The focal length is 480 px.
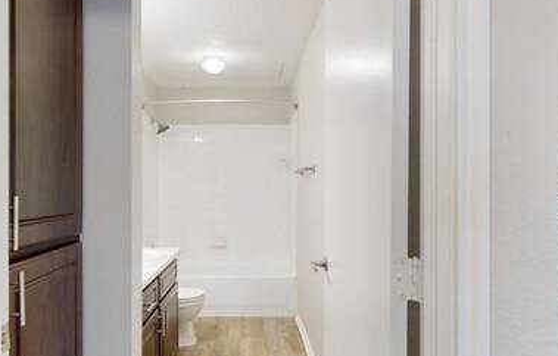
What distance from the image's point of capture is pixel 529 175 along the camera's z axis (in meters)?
0.85

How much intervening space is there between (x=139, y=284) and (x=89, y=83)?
738 mm

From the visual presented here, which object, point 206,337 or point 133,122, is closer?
point 133,122

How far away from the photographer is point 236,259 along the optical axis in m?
5.38

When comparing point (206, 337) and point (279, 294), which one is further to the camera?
point (279, 294)

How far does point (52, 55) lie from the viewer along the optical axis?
53.0 inches

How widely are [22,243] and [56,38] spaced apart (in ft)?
1.99

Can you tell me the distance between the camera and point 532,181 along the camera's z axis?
0.85 metres

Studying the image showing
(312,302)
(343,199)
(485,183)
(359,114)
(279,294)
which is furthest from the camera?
(279,294)

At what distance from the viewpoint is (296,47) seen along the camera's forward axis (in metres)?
4.02

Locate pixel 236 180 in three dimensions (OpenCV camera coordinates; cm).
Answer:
(-49, 3, 542)

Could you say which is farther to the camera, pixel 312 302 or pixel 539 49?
pixel 312 302

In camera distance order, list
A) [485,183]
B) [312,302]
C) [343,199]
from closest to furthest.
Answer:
[485,183] < [343,199] < [312,302]

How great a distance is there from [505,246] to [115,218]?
3.95 ft

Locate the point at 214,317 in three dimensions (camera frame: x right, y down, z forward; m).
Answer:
(-0.65, 1.38, 4.73)

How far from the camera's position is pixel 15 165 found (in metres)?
1.11

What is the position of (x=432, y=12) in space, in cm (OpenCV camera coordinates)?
(27, -30, 90)

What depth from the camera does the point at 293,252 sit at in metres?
5.26

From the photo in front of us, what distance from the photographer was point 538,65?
0.85 m

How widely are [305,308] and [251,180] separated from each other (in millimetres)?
1895

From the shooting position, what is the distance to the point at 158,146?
5.33 m

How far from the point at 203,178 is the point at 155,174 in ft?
1.77

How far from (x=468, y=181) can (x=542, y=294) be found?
0.23m
